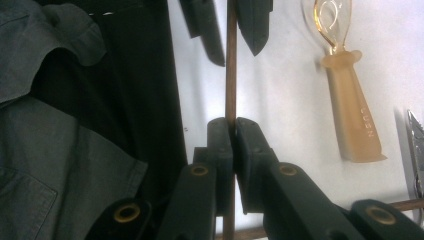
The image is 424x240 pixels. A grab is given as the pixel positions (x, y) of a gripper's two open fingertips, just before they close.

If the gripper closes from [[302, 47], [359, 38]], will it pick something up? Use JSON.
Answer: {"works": false, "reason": "slips"}

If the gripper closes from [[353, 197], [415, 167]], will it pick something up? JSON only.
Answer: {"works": false, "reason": "misses"}

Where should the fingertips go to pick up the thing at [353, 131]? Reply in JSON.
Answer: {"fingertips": [[321, 98], [370, 93]]}

